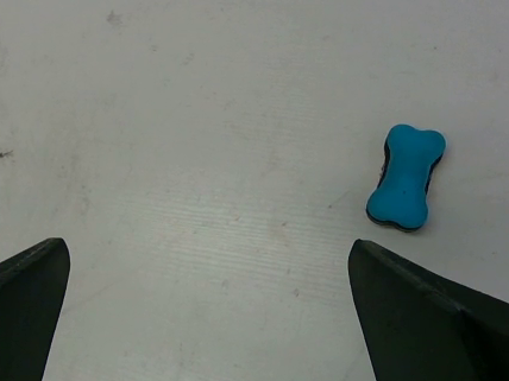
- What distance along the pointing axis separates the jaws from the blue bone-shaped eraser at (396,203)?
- 109 mm
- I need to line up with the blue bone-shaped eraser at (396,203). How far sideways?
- Right 129 mm
